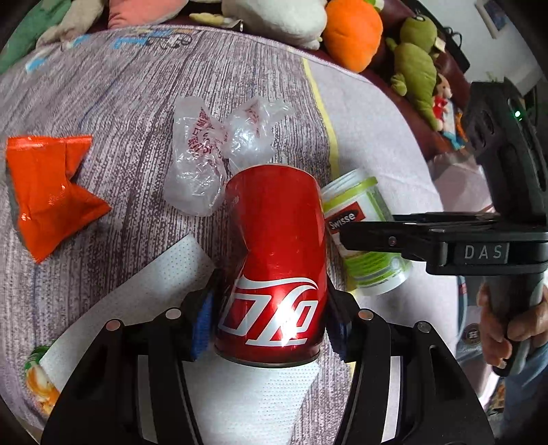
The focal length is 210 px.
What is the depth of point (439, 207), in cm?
26.8
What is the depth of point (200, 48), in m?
0.20
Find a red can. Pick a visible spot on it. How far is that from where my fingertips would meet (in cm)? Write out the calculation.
Where the fingertips would meet: at (268, 277), depth ≈ 13.1 cm
Red can: at (271, 320), depth ≈ 7.3 cm
Forward = object depth − fingertip depth = 7.3 − 13.1 = -5.8 cm
Right of the fingertips ≈ 0.1 cm
Down from the fingertips ≈ 0.2 cm
Distance = √(forward² + right² + down²) = √((-5.8)² + 0.1² + 0.2²) = 5.8 cm
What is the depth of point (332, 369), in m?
0.13
